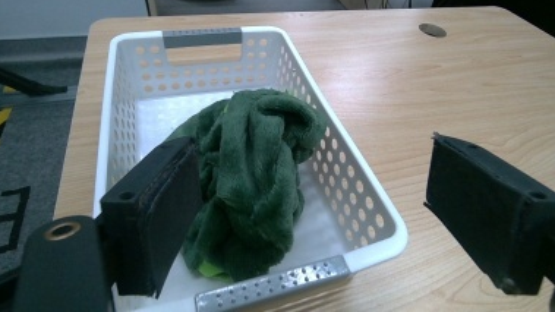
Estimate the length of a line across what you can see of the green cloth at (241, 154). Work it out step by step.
Real size ~ 12.2 cm
Opposite edges: (210, 263), (260, 90)
Size in pixels = sqrt((260 - 210)**2 + (263 - 90)**2) = 180 px
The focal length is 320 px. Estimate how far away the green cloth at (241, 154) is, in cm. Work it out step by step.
Distance from the camera = focal length * real size / size in pixels = 320 * 12.2 / 180 = 21.7 cm
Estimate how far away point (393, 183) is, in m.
0.309
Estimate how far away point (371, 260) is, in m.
0.175
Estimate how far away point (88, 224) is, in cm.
6.1
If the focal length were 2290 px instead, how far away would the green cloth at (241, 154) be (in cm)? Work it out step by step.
Distance from the camera = focal length * real size / size in pixels = 2290 * 12.2 / 180 = 155.2 cm
